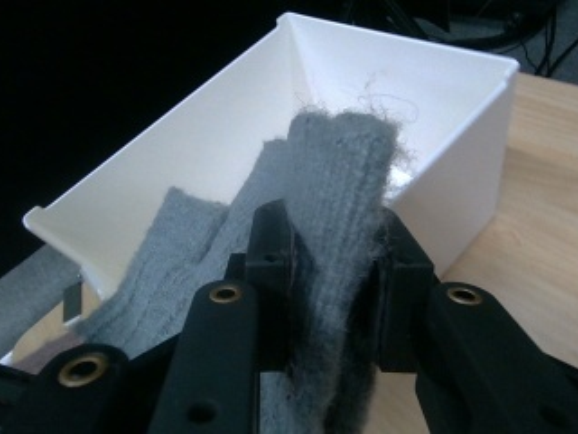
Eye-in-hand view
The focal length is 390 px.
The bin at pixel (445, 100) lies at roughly 28.7 cm from the camera.
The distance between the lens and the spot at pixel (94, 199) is 31.2 cm.
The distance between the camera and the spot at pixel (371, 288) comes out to 8.3 cm.
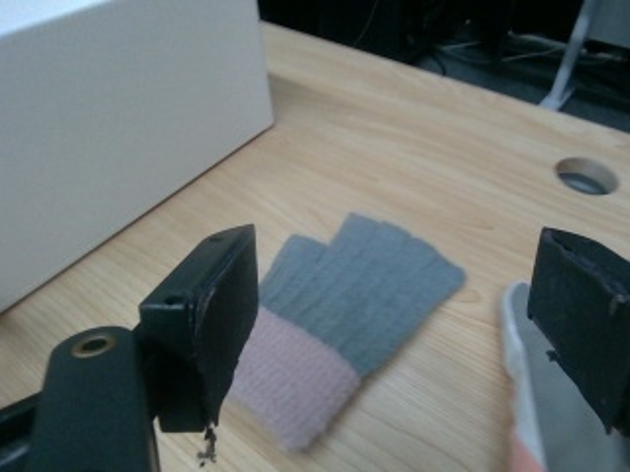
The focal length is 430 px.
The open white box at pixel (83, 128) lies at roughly 26.7 cm from the camera.
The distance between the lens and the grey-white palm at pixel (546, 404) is 18.3 cm.
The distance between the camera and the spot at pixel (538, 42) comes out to 176.5 cm.
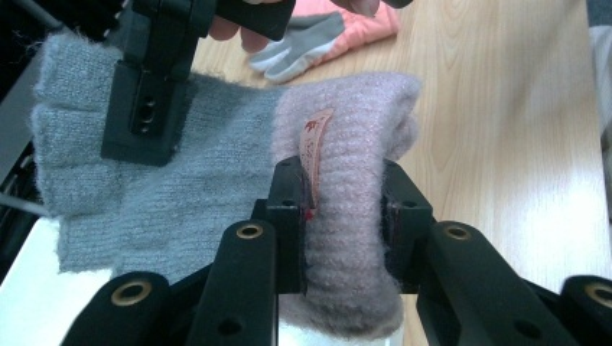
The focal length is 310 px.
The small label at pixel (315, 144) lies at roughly 10.0 cm from the camera.
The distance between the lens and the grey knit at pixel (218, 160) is 13.2 cm.
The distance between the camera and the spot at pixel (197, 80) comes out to 14.4 cm.
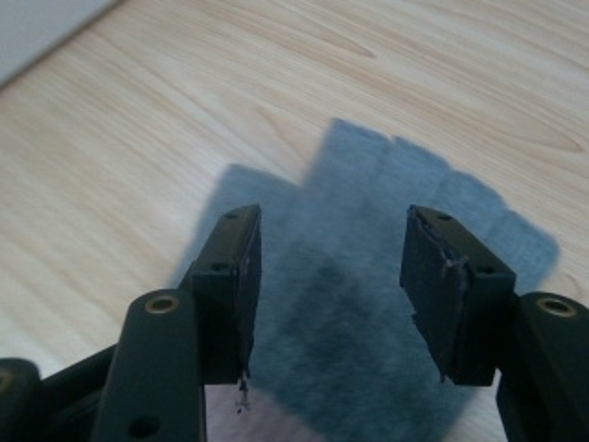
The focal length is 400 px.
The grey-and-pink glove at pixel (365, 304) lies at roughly 12.7 cm from the camera.
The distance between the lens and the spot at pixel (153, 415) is 4.7 cm.
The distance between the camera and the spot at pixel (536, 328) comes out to 6.2 cm.
